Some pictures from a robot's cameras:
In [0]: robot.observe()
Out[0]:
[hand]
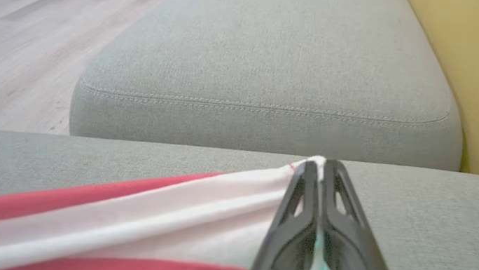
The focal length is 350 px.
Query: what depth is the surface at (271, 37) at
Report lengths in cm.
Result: 54.4 centimetres
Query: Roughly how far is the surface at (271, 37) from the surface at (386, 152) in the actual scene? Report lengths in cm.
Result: 25.3 centimetres
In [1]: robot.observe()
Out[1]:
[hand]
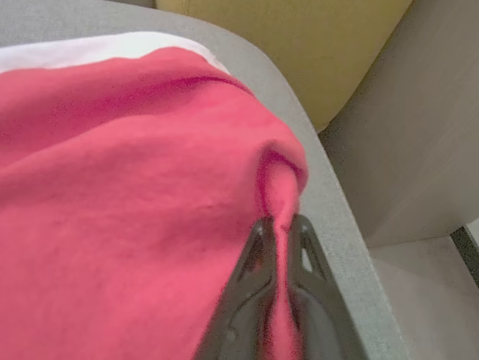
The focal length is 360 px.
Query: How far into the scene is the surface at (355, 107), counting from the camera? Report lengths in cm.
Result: 58.2 centimetres
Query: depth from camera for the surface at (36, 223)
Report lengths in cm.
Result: 13.7 centimetres
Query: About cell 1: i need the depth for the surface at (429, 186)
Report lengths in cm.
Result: 47.3 centimetres
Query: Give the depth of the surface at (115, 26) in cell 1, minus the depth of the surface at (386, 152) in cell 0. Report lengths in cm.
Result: -15.5 centimetres
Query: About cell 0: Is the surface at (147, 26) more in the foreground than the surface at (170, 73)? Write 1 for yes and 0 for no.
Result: 0
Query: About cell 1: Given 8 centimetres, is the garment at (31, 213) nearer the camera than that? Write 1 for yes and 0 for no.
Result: 0
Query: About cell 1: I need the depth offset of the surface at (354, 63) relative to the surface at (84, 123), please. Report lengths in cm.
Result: 32.3 centimetres
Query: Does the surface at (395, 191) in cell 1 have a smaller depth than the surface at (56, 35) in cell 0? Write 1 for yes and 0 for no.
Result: 1
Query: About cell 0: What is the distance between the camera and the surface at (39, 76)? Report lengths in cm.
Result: 126.6 centimetres
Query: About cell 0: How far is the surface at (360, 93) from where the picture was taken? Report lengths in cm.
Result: 44.2 centimetres
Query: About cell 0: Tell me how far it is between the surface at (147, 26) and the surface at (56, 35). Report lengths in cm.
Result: 108.6 centimetres
